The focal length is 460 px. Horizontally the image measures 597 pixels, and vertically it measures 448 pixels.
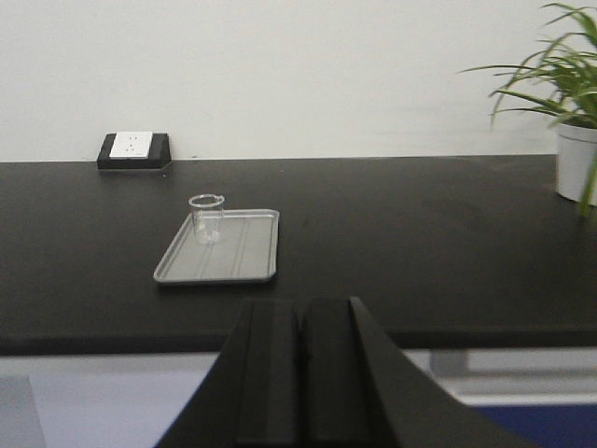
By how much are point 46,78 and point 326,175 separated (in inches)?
27.64

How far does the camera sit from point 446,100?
1.126m

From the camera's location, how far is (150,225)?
0.737 metres

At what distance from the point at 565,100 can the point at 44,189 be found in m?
1.007

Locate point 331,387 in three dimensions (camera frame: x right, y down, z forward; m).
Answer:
(0.006, 0.033, 0.086)

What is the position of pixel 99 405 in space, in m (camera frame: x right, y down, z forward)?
(-0.403, 0.400, 0.956)

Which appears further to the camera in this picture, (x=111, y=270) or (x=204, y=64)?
(x=204, y=64)

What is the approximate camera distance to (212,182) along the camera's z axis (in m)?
0.967

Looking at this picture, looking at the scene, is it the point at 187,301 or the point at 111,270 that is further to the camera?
the point at 111,270

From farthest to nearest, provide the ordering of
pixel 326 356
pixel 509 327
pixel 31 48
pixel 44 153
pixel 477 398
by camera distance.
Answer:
1. pixel 44 153
2. pixel 31 48
3. pixel 477 398
4. pixel 509 327
5. pixel 326 356

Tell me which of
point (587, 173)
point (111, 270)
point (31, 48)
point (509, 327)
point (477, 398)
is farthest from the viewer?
point (31, 48)

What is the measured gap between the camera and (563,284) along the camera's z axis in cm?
54.7

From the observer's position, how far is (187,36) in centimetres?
107.6

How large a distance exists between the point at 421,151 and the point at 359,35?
32.1 cm

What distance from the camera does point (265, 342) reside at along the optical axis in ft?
0.316

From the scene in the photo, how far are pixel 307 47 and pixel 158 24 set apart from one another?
345 millimetres

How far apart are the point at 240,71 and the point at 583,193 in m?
0.755

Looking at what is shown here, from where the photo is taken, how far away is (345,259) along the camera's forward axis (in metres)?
0.610

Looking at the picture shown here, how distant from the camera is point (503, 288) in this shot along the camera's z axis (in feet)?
1.762

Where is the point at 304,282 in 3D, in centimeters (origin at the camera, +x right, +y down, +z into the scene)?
(0.9, 8.7, 55.5)

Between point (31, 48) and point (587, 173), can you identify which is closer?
point (587, 173)

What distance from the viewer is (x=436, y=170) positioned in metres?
1.035

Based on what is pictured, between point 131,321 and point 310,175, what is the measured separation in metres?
0.596
